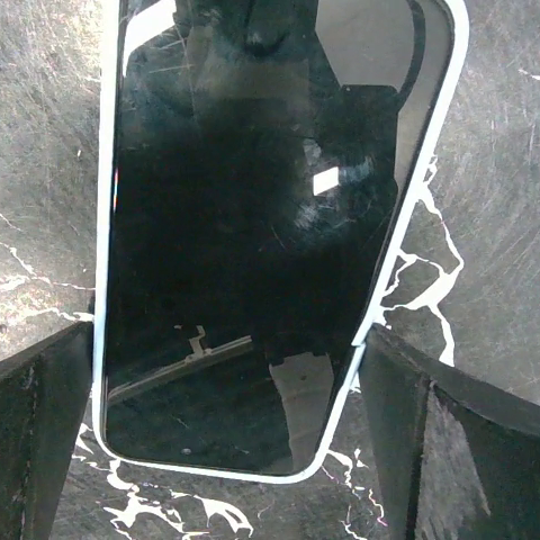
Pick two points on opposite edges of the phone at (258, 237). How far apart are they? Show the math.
True size ≈ 8.3 cm
Edges: (97, 232), (401, 242)
Size in pixels = sqrt((401 - 97)^2 + (242 - 232)^2) = 304 px
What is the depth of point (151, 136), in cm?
11.9
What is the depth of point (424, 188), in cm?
12.9
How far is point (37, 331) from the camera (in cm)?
15.1
